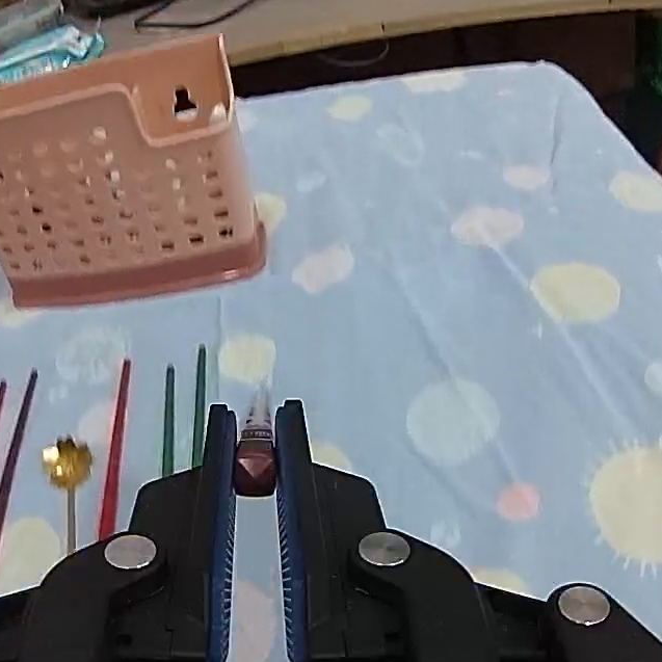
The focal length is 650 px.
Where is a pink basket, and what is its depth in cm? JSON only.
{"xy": [106, 175], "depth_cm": 37.6}
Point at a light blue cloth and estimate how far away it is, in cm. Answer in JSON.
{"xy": [499, 320], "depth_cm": 33.9}
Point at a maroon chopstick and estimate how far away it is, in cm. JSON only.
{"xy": [2, 494], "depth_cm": 31.9}
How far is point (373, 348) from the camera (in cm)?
34.5
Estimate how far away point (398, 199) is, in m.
0.449
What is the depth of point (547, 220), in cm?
39.3
